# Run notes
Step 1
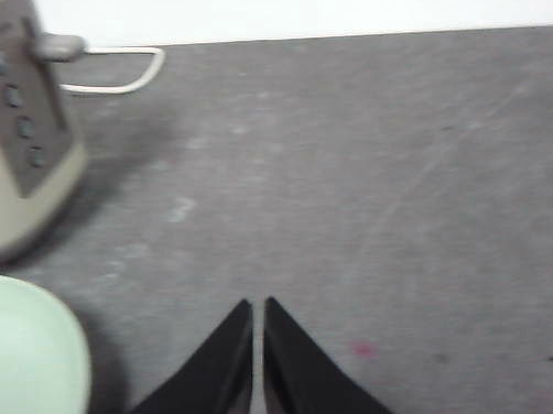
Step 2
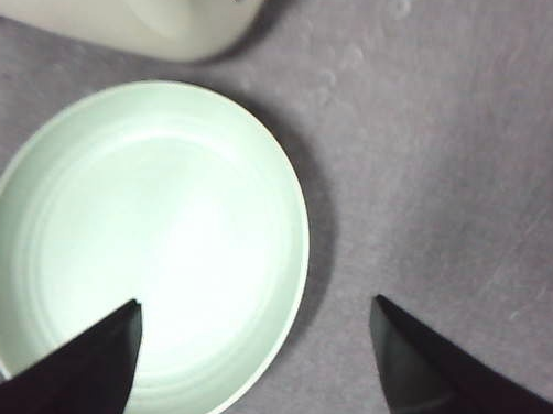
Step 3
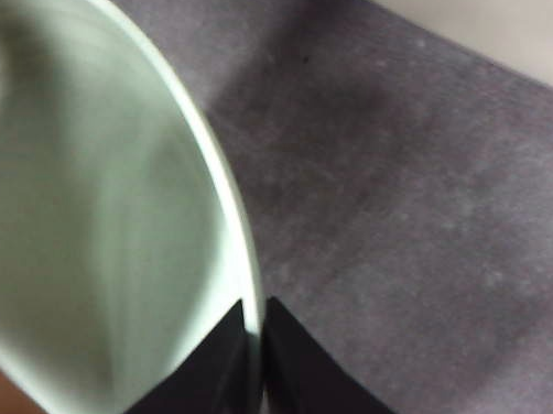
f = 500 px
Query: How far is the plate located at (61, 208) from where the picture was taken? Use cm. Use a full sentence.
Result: The estimated depth of the plate located at (61, 208) from the camera is 15.7cm.
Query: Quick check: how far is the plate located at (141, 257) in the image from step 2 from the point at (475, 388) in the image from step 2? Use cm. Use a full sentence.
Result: The direct distance between the plate located at (141, 257) in the image from step 2 and the point at (475, 388) in the image from step 2 works out to 23.9cm.
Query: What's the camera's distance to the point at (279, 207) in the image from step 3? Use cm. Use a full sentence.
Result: The point at (279, 207) in the image from step 3 appears at a camera distance of 24.9cm.
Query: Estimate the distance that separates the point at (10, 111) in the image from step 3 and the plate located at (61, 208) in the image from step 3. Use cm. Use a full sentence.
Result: In the real scene, the point at (10, 111) in the image from step 3 and the plate located at (61, 208) in the image from step 3 are separated by 3.7cm, point to point.
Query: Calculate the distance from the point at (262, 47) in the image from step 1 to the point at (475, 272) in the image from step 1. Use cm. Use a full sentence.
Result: The Euclidean distance from the point at (262, 47) in the image from step 1 to the point at (475, 272) in the image from step 1 measures 45.7cm.
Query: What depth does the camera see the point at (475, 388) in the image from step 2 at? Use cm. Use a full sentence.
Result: The distance from the camera to the point at (475, 388) in the image from step 2 is 8.2cm.
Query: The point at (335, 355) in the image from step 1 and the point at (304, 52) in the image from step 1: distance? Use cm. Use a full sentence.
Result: The 3D distance between the point at (335, 355) in the image from step 1 and the point at (304, 52) in the image from step 1 comes to 46.3cm.
